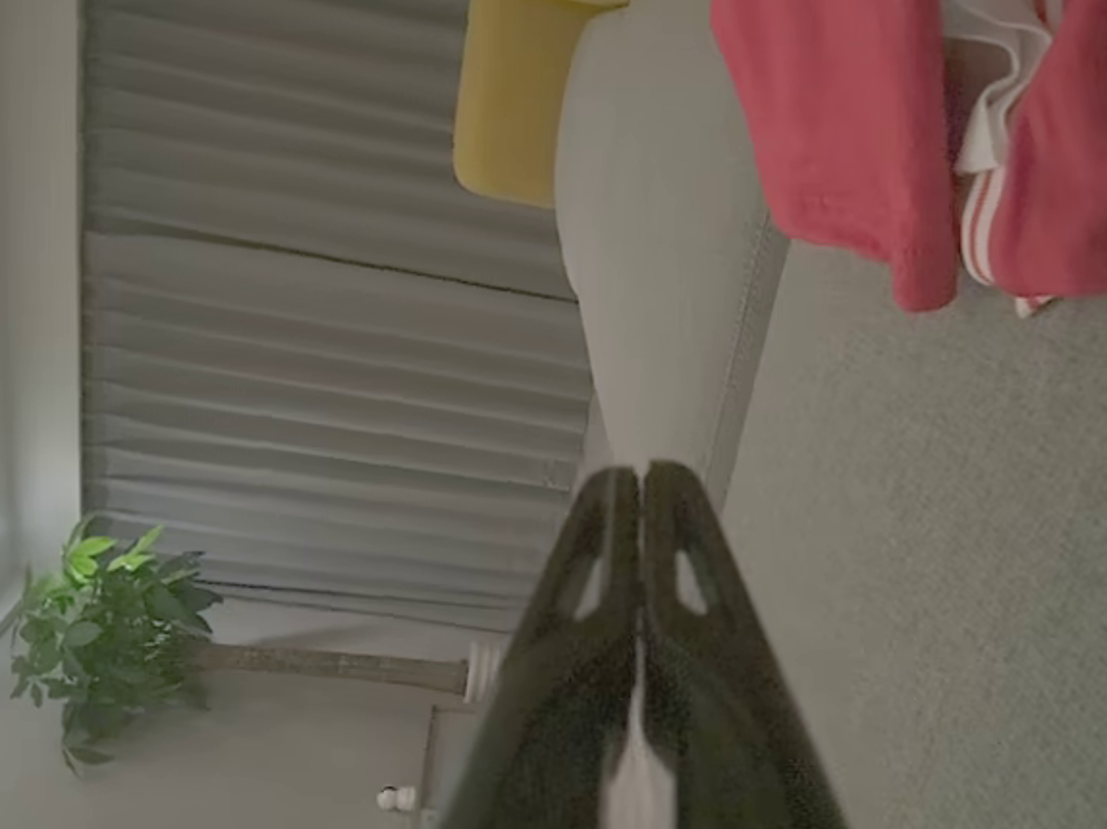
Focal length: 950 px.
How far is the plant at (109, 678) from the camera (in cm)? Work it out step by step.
Actual span: about 76.1 cm
Edge pixels: (98, 763), (126, 549)
Span in pixels = sqrt((126 - 98)^2 + (763 - 549)^2) = 216 px
Distance = focal length * actual span / span in pixels = 950 * 76.1 / 216 = 334.7 cm
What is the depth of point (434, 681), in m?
3.835
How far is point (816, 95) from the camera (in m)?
0.272
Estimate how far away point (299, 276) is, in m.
3.878
